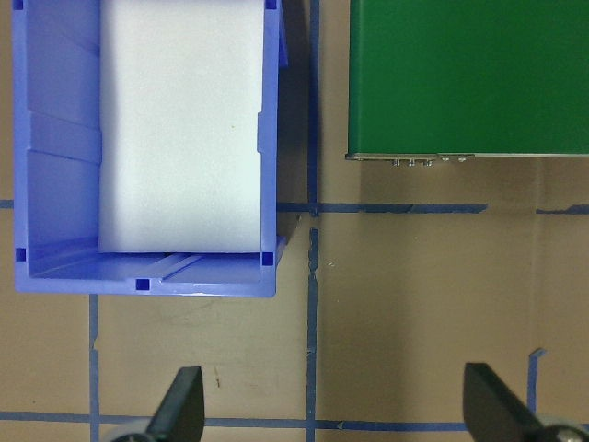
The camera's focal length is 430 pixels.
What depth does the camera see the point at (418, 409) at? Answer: around 460 millimeters
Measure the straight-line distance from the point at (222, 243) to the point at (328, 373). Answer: around 183 millimeters
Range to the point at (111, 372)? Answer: around 470 millimeters
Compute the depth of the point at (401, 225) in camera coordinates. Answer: around 450 millimeters
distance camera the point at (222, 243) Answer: around 422 millimeters
